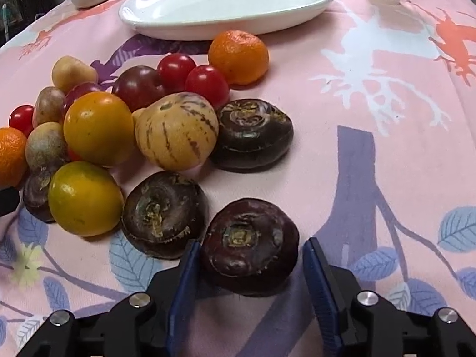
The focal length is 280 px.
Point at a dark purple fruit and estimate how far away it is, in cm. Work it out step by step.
Location: (251, 240)
Opposite edges: (233, 291), (269, 202)
Apparent span = √((269 − 233)² + (291 − 202)²) = 96 px
Actual span ≈ 4.0 cm
Depth = focal length × actual span / apparent span = 280 × 4.0 / 96 = 11.7 cm
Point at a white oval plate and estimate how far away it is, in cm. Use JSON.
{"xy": [198, 4], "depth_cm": 30.2}
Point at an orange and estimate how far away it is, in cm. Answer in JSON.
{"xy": [238, 53], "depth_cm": 17.8}
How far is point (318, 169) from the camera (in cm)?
15.0
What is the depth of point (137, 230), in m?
0.117
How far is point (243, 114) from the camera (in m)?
0.147
